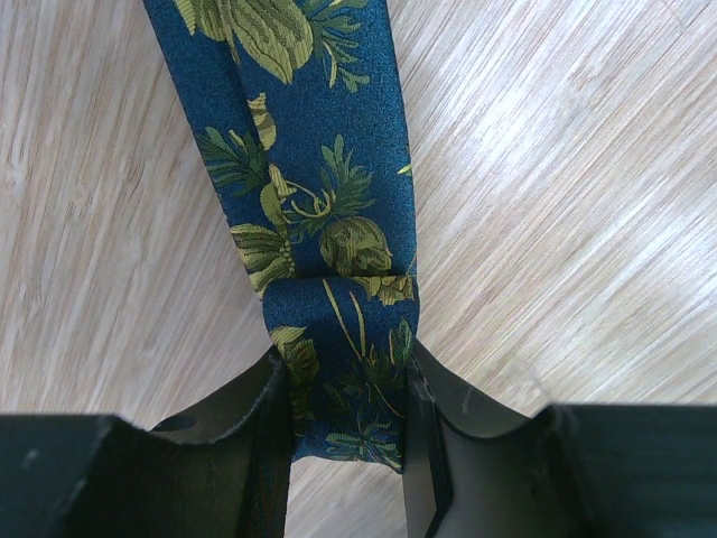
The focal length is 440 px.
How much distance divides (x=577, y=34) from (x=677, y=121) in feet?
0.125

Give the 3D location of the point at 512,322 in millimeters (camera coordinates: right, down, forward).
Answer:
(53, 17, 151)

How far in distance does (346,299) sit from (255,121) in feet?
0.154

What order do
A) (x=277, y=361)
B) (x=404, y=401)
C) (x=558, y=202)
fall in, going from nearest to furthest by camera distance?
(x=404, y=401), (x=277, y=361), (x=558, y=202)

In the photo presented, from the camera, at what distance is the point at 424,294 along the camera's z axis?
144 millimetres

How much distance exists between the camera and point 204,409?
0.247 feet

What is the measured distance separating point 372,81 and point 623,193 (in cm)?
8.2

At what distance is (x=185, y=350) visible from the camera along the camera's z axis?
0.511 ft

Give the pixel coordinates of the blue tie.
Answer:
(304, 135)

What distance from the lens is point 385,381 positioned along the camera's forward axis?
0.113 metres

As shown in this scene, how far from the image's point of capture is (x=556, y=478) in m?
0.032

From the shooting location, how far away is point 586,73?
0.352 ft

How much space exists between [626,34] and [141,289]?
152 mm

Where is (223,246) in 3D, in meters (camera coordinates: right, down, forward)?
(-0.041, -0.008, 0.133)

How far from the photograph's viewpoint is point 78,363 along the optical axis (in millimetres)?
159

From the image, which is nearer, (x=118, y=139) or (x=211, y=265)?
(x=118, y=139)

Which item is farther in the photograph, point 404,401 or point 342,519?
point 342,519

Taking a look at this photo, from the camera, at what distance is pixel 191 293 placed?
14.2 centimetres
